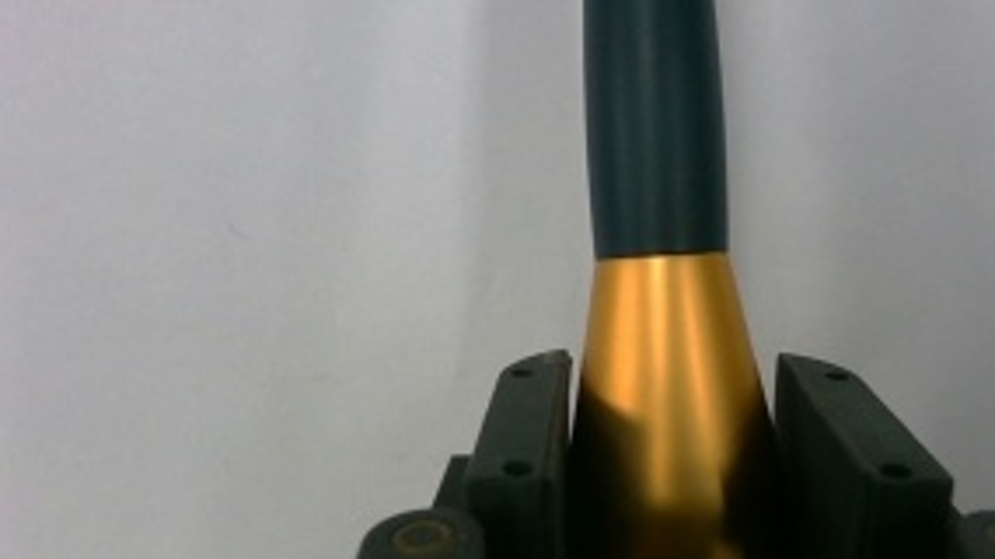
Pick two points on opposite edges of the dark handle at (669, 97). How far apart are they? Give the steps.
Physical size: about 1.5 cm
Edges: (584, 102), (720, 95)
Size in pixels = sqrt((720 - 584)^2 + (102 - 95)^2) = 136 px
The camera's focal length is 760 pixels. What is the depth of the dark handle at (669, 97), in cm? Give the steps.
Depth = focal length * physical size / size in pixels = 760 * 1.5 / 136 = 8.4 cm
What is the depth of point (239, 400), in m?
0.136
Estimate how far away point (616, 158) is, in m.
0.083
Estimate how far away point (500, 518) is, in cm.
6.9
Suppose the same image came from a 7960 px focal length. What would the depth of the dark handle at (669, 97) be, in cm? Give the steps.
Depth = focal length * physical size / size in pixels = 7960 * 1.5 / 136 = 87.8 cm
